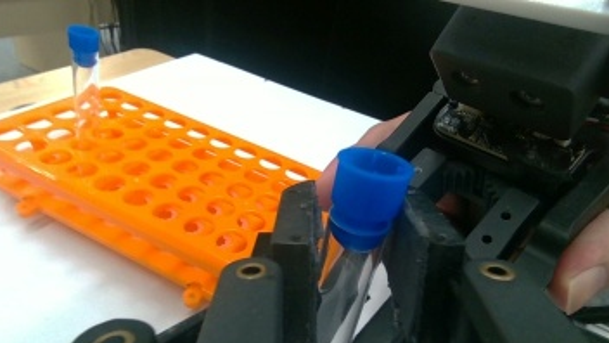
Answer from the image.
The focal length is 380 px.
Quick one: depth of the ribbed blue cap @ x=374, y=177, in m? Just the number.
0.082
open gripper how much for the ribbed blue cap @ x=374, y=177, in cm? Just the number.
1.6
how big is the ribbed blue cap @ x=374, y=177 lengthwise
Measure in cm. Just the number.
2.5
